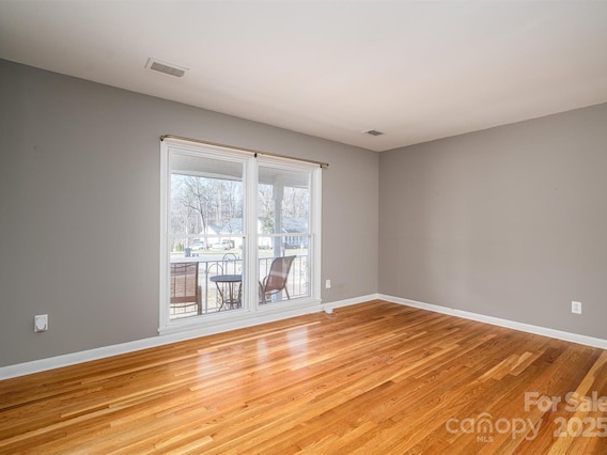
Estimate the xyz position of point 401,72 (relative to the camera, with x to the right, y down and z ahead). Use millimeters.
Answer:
(817, -1305, 2766)

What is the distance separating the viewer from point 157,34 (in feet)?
7.22

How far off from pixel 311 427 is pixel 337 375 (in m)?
0.75

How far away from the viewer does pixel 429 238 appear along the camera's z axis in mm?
4954

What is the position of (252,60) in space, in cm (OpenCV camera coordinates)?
(-40, -132, 256)

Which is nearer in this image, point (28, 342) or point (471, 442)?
point (471, 442)

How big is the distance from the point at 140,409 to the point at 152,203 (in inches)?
73.5

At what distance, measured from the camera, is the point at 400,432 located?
6.51 feet

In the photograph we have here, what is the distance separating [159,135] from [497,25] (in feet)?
9.71

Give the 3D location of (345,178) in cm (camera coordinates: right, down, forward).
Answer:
(65, -75, 508)

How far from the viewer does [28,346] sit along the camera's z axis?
8.44 feet

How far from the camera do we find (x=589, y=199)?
3542 millimetres

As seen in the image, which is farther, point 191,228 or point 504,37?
point 191,228

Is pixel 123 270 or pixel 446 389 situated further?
pixel 123 270

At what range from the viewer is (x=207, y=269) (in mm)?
3732

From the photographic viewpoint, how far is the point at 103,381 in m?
2.49

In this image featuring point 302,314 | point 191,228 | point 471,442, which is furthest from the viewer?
point 302,314

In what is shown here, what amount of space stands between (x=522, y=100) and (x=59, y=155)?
14.4 feet

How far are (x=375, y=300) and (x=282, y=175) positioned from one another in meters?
2.64

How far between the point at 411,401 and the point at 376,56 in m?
2.55

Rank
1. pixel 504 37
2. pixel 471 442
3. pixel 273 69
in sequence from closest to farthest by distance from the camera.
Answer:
1. pixel 471 442
2. pixel 504 37
3. pixel 273 69

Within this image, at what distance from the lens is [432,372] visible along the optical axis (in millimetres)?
2806

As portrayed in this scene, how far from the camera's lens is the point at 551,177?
3.79 m
